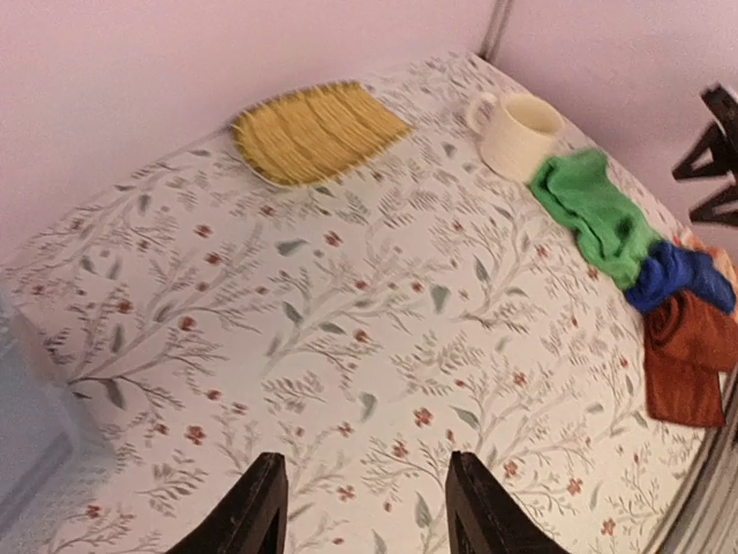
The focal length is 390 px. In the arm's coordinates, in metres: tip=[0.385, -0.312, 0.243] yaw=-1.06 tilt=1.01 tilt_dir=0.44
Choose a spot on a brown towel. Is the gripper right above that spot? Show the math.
Brown towel: pixel (690, 335)
Where the gripper would land: (335, 486)
Error right in the image ~ 0.386 m
Error up in the image ~ 0.115 m
Image right, in the arm's axes = (cos(yaw), sin(yaw)) = (cos(-1.06), sin(-1.06)) = (0.489, -0.872)
Image up, in the arm's axes = (-sin(yaw), cos(yaw)) = (0.872, 0.489)
Move = error right * image right + error up * image up = 0.386 * (0.489, -0.872) + 0.115 * (0.872, 0.489) = (0.289, -0.280) m
Goal = tip + move = (0.385, -0.312) + (0.289, -0.280) = (0.674, -0.592) m
Distance to move = sqrt(0.289**2 + (-0.280)**2) = 0.402 m
Lined up (within 0.02 m)? 0.402 >= 0.02, so no
